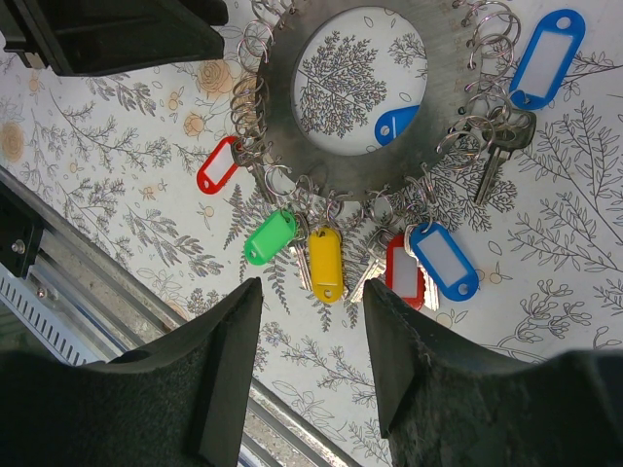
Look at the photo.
<question>Going left to right through the image, is the green key seen at (x=277, y=231) the first of the plain silver key seen at (x=511, y=138) and the green key seen at (x=277, y=231) you would count?</question>
<answer>yes</answer>
<question>Panning which way, right or left, would carry the plain silver key seen at (x=511, y=138) out of view before it ever reaches the centre?</question>
<answer>left</answer>
